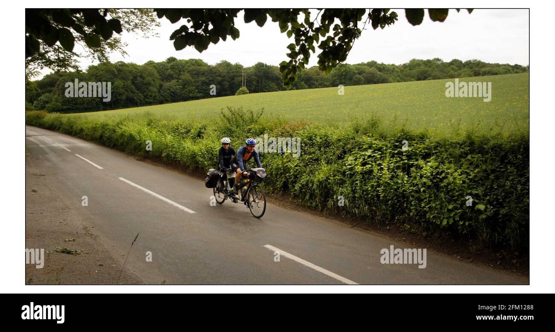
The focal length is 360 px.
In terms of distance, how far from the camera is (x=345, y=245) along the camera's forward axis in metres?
7.29

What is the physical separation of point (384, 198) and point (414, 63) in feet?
52.5

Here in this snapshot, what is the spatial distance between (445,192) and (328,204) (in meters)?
3.25

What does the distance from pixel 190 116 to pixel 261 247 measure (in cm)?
1707

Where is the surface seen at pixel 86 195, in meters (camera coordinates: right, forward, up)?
(-5.92, 11.12, -0.90)

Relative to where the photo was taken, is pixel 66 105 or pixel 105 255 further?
pixel 66 105

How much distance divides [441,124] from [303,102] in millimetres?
24591

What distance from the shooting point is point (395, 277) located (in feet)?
18.8

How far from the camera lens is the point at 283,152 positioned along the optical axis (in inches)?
496

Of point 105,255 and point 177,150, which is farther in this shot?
point 177,150

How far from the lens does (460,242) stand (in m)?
7.08

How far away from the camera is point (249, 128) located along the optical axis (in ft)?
50.8

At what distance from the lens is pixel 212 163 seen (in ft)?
50.4

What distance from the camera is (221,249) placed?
22.4 ft

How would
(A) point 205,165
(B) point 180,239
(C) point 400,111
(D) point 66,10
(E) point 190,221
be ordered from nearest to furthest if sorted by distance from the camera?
(D) point 66,10, (B) point 180,239, (E) point 190,221, (A) point 205,165, (C) point 400,111

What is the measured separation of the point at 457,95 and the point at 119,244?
24.2 meters

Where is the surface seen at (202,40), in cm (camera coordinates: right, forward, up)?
(-78, 372, 130)

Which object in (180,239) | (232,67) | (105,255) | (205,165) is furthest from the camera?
(232,67)

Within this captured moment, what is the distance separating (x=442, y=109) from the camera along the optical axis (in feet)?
65.6

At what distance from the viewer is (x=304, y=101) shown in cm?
3381

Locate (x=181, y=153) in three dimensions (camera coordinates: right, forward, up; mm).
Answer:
(-4650, 17297, 598)

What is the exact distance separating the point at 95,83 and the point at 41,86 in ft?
42.5

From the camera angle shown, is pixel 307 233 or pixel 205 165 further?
pixel 205 165
